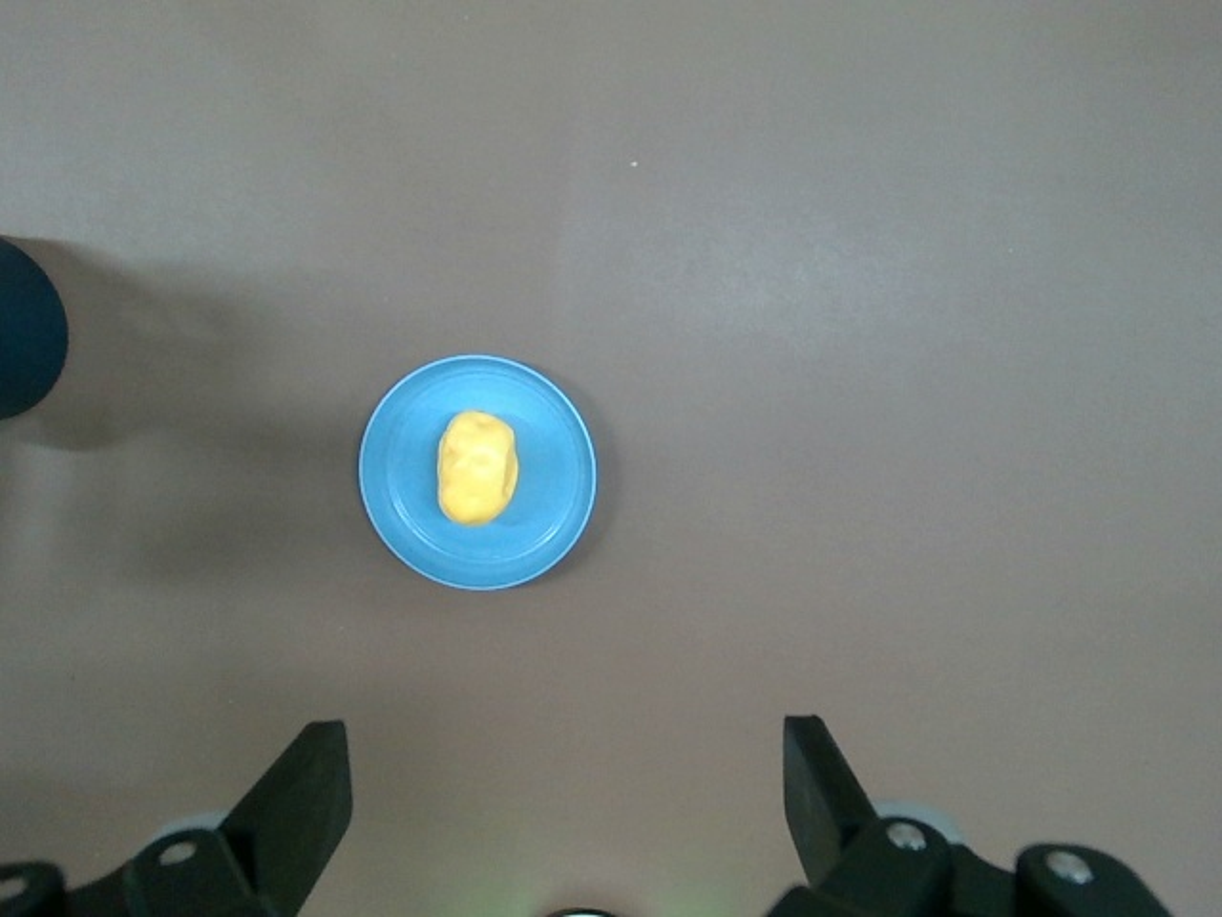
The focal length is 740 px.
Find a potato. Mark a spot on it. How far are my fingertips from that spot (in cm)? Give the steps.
Where the fingertips would meet: pixel (567, 730), depth ≈ 16.4 cm
Potato: pixel (476, 467), depth ≈ 58.9 cm
Forward = object depth - fingertip depth = 58.9 - 16.4 = 42.5 cm
Right of the fingertips ≈ -10.0 cm
Down from the fingertips ≈ -5.5 cm
Straight-line distance = √(forward² + right² + down²) = √(42.5² + (-10.0)² + (-5.5)²) = 44.0 cm
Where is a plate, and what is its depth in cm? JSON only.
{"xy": [552, 505], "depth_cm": 63.8}
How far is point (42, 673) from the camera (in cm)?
68.7
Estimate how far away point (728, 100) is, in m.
0.589
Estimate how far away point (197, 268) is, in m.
0.623
